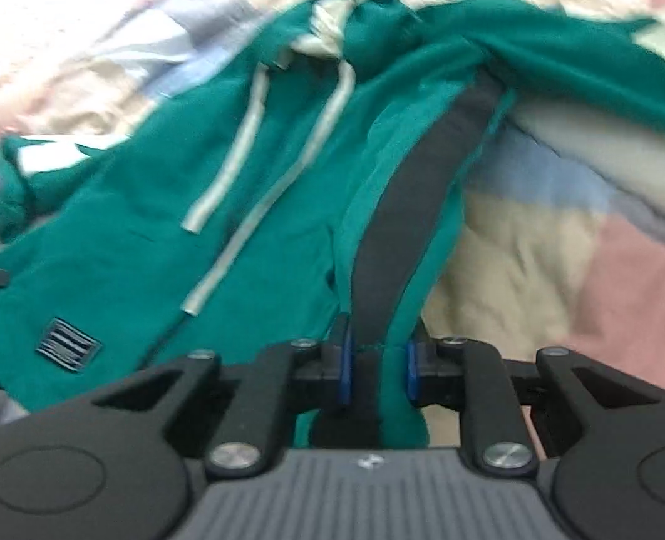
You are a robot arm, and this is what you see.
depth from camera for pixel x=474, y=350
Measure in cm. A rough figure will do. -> 10 cm
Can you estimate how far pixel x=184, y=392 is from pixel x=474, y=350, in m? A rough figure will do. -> 0.06 m
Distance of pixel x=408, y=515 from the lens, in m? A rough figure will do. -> 0.05 m
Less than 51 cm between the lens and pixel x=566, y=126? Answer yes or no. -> Yes
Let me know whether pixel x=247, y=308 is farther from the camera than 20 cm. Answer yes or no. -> Yes
